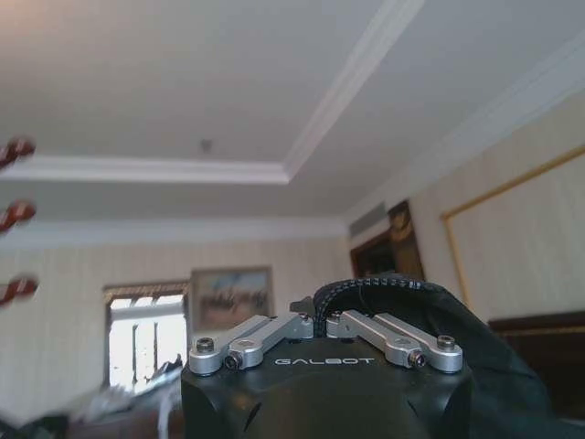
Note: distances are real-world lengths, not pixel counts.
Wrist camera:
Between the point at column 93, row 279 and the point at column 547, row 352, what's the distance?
11.4 ft.
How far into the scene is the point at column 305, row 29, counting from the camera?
5.6 ft.
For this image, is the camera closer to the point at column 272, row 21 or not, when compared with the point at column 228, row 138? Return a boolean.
True
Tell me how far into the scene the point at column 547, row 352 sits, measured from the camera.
6.4 ft.
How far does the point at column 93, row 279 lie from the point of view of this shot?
10.6 ft.
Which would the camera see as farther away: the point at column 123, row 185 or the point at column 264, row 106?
The point at column 123, row 185.
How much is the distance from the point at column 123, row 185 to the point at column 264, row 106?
4.2 ft.
